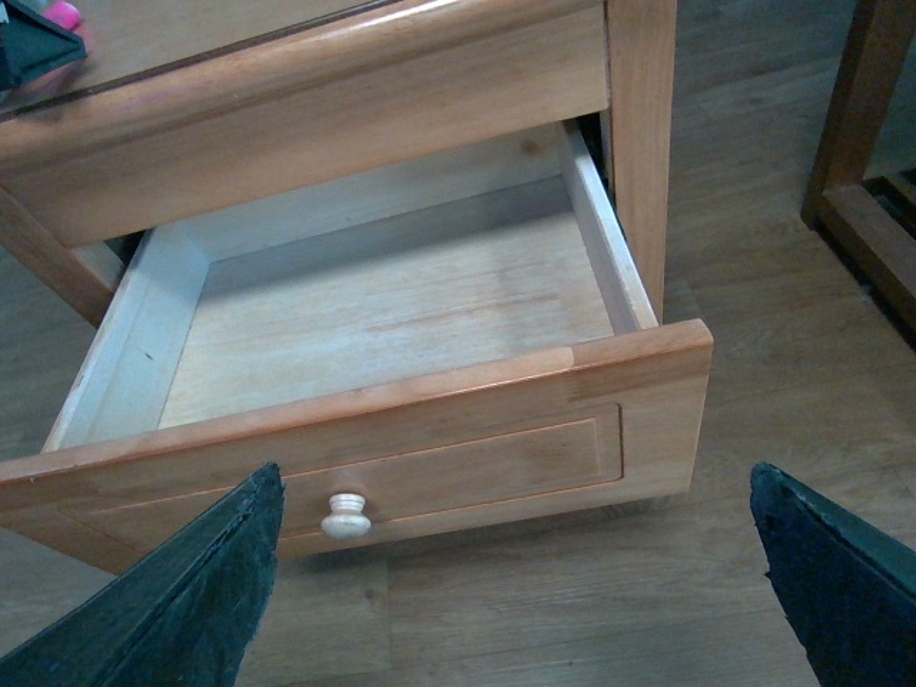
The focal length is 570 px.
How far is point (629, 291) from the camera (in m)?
0.296
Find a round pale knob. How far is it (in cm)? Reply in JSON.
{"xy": [342, 515], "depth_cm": 28.3}
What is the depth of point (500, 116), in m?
0.343
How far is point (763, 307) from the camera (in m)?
0.737
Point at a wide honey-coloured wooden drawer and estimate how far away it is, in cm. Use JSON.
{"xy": [473, 452], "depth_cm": 27.0}
